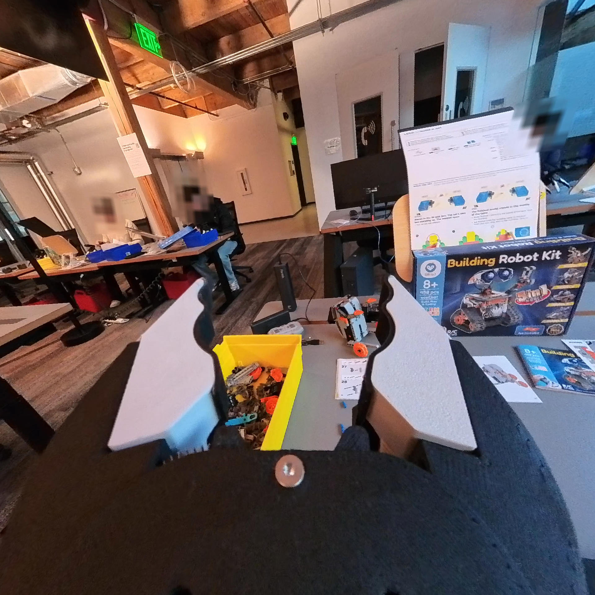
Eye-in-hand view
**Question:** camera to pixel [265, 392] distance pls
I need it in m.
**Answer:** Pixel [265, 392] sits about 0.577m away.

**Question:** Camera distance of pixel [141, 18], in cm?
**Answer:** The depth is 297.5cm.

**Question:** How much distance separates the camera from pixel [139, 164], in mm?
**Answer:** Approximately 3039mm.

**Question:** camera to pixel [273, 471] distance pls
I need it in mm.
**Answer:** It's 51mm away.

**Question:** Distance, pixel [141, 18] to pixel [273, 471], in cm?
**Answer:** Just about 482.9cm.

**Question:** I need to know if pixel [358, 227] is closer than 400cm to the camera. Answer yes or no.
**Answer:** Yes.

